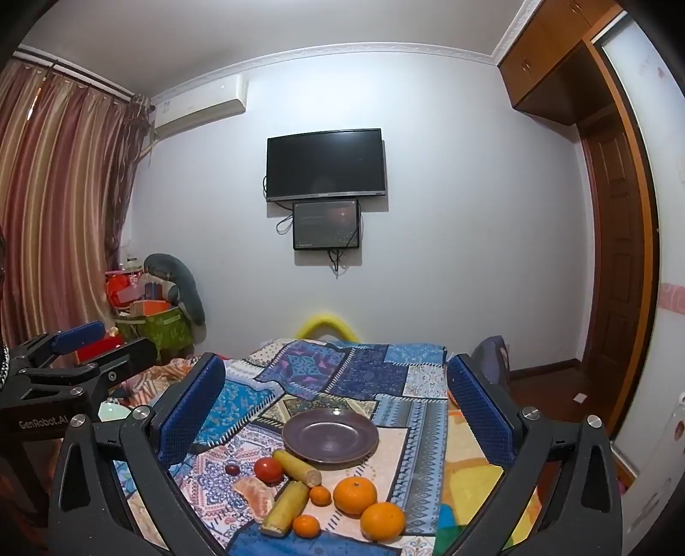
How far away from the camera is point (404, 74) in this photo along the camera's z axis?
1381 mm

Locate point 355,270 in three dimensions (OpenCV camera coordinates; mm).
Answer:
(126, -78, 1588)

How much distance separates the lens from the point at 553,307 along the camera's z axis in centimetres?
145.4

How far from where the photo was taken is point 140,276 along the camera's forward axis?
157.2 centimetres

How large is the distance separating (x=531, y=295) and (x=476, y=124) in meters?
1.24

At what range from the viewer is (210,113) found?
1.50 meters

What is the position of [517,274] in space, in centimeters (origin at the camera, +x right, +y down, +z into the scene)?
(122.4, -6.1, 146.6)

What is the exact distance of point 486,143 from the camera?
4.546 ft

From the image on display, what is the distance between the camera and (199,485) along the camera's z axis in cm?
29.4

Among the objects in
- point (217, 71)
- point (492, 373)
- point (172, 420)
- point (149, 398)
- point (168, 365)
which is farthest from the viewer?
point (217, 71)

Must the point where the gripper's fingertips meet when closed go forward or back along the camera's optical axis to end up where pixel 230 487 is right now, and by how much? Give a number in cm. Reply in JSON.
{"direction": "forward", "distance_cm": 18.7}

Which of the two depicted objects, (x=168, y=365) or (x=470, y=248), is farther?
(x=470, y=248)

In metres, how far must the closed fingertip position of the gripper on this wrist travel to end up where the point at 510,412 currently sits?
0.09

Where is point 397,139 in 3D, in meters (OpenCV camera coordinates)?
(0.398, -0.907, 1.458)

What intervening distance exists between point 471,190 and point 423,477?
1.60m

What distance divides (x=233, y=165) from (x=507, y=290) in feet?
6.64

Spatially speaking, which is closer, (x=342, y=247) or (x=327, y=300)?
(x=342, y=247)

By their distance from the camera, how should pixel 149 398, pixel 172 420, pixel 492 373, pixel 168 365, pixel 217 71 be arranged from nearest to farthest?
1. pixel 172 420
2. pixel 149 398
3. pixel 168 365
4. pixel 492 373
5. pixel 217 71

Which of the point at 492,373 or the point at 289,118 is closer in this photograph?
the point at 492,373

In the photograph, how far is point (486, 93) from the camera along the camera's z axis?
1322 millimetres

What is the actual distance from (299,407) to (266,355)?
27.0cm

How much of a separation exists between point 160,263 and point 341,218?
1277 millimetres

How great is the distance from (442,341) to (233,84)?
228.2 cm

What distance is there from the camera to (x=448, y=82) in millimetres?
1351

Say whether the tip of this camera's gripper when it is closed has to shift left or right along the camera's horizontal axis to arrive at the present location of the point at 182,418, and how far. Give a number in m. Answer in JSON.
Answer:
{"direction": "left", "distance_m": 0.052}

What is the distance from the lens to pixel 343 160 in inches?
56.98

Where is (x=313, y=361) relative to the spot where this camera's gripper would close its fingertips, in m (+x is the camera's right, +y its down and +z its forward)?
(-0.069, 0.210, 0.685)
